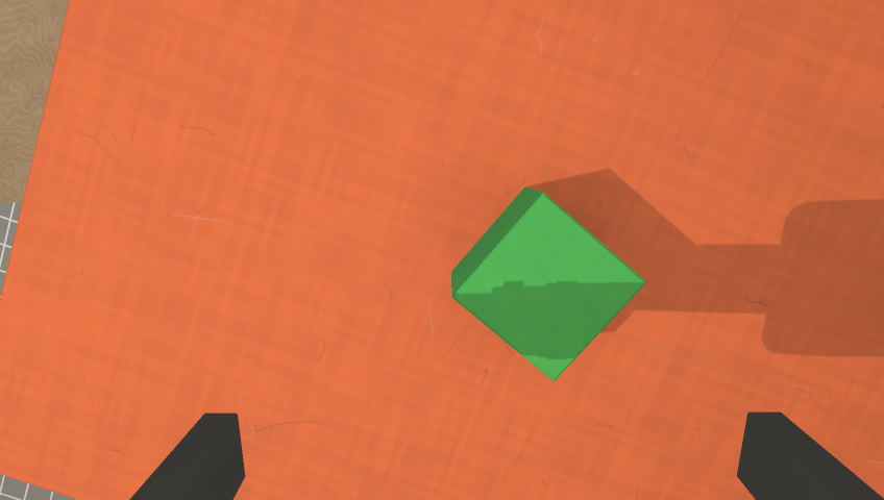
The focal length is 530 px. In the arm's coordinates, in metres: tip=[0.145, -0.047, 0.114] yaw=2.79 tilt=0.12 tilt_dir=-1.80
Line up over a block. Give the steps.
Block: pixel (543, 282)
Where the gripper would land: (471, 305)
Offset right in the picture ≈ 0.022 m
Offset up in the picture ≈ 0.021 m
Picture right, in the arm's axes = (cos(yaw), sin(yaw)) = (cos(2.79), sin(2.79)) = (-0.939, 0.344)
Picture up, in the arm's axes = (-sin(yaw), cos(yaw)) = (-0.344, -0.939)
Move = offset right · picture right + offset up · picture up = 0.022 · (-0.939, 0.344) + 0.021 · (-0.344, -0.939) = (-0.028, -0.012) m
Target = tip + move = (0.145, -0.047) + (-0.028, -0.012) = (0.117, -0.059) m
Length of the move = √((-0.028)² + (-0.012)²) = 0.030 m
Already lined up (within 0.02 m)? 0.030 ≥ 0.02, so no
